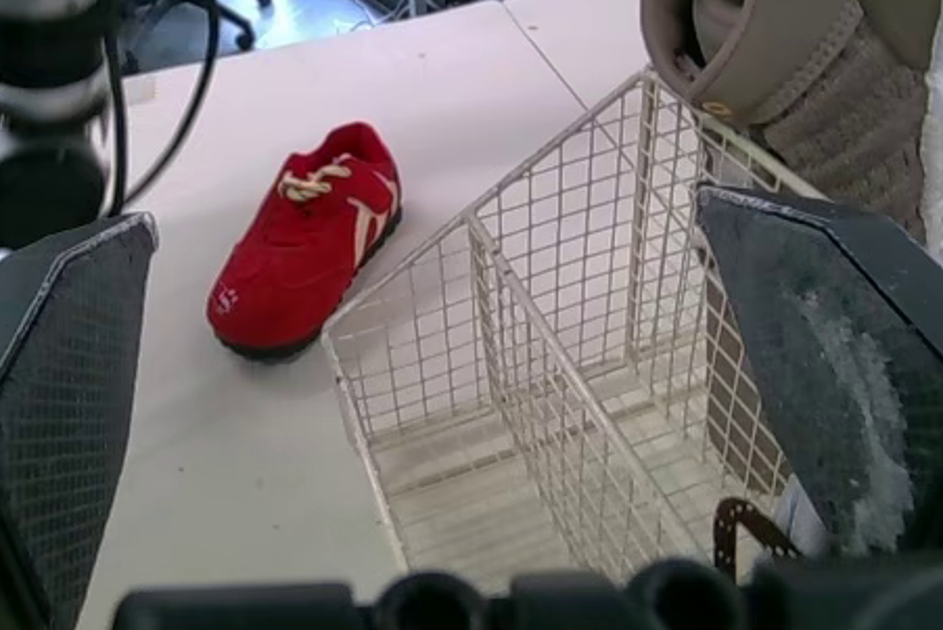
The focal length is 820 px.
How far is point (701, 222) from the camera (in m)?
0.107
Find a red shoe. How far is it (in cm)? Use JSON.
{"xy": [327, 214], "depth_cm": 47.3}
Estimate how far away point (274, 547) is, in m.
0.359
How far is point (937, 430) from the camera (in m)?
0.061
